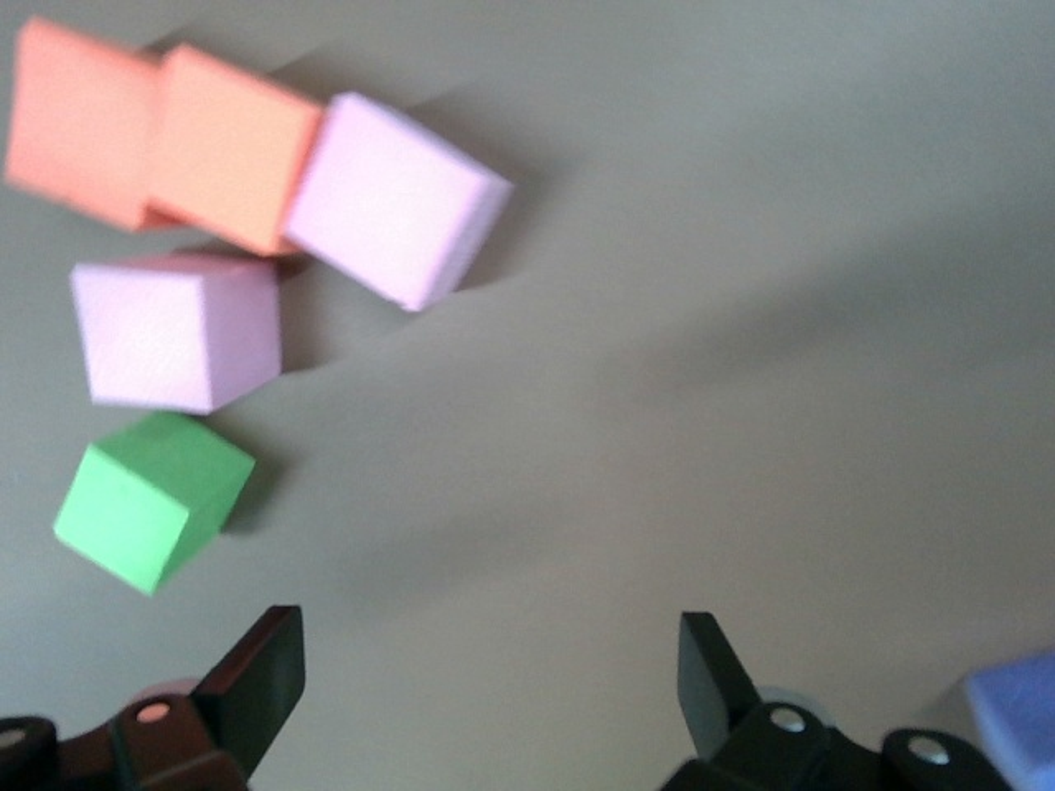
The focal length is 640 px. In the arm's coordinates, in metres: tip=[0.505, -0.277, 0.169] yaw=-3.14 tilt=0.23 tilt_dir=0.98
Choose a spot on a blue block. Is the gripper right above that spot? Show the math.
Blue block: at (1012, 696)
Going straight down, the gripper lands at: (556, 427)
Gap right in the picture ~ 0.237 m
Gap up in the picture ~ -0.137 m
Picture right, in the arm's axes = (cos(yaw), sin(yaw)) = (cos(-3.14), sin(-3.14)) = (-1.000, -0.002)
Picture up, in the arm's axes = (-sin(yaw), cos(yaw)) = (0.002, -1.000)
Move = gap right * picture right + gap up * picture up = 0.237 * (-1.000, -0.002) + (-0.137) * (0.002, -1.000) = (-0.237, 0.137) m
Goal = tip + move = (0.505, -0.277) + (-0.237, 0.137) = (0.268, -0.140) m
Distance to move = sqrt((-0.237)**2 + 0.137**2) = 0.274 m
Lined up (within 0.02 m)? 0.274 >= 0.02, so no
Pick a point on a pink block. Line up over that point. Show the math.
Pink block: at (177, 328)
Going straight down, the gripper lands at: (556, 427)
Gap right in the picture ~ -0.158 m
Gap up in the picture ~ 0.063 m
Picture right, in the arm's axes = (cos(yaw), sin(yaw)) = (cos(-3.14), sin(-3.14)) = (-1.000, -0.002)
Picture up, in the arm's axes = (-sin(yaw), cos(yaw)) = (0.002, -1.000)
Move = gap right * picture right + gap up * picture up = -0.158 * (-1.000, -0.002) + 0.063 * (0.002, -1.000) = (0.158, -0.063) m
Goal = tip + move = (0.505, -0.277) + (0.158, -0.063) = (0.663, -0.340) m
Distance to move = sqrt(0.158**2 + (-0.063)**2) = 0.170 m
Lined up to begin with (within 0.02 m)? 0.170 >= 0.02, so no
